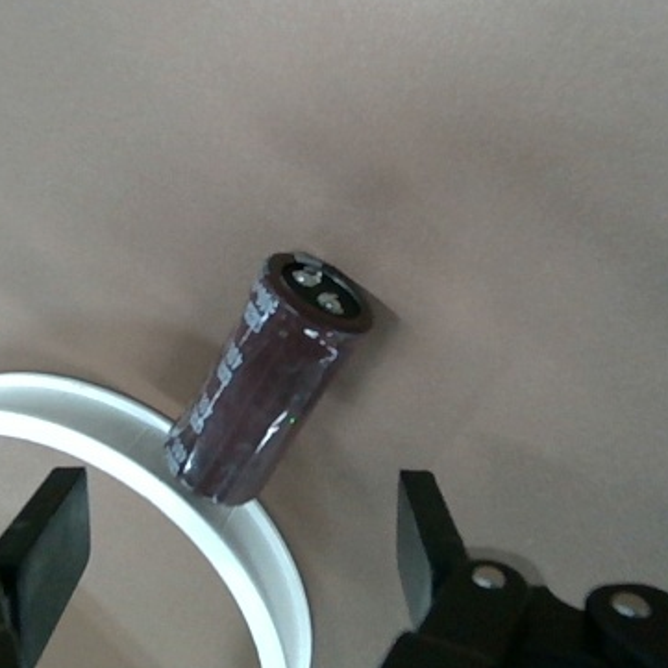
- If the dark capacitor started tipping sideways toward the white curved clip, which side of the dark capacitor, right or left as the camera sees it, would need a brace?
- Left
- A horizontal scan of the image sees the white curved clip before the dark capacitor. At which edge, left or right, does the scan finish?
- Right
